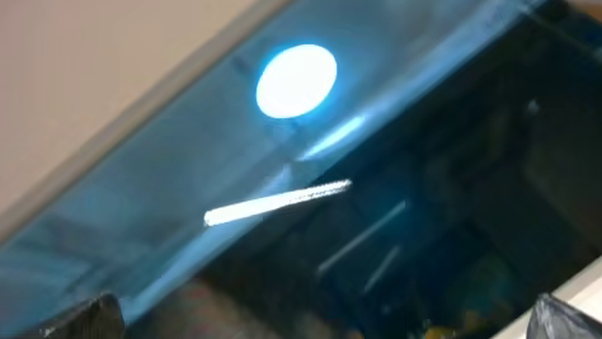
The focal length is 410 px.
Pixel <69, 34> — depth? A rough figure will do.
That's 796 millimetres.
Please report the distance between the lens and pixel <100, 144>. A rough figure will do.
I'd estimate 914 millimetres.
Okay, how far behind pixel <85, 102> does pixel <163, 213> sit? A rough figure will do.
Roughly 279 millimetres.
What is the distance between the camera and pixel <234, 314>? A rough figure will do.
It's about 1885 millimetres away.
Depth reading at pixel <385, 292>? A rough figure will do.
Pixel <385, 292> sits about 1667 millimetres away.
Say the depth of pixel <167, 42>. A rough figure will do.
Its depth is about 861 millimetres.
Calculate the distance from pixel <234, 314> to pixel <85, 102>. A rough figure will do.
approx 1309 millimetres
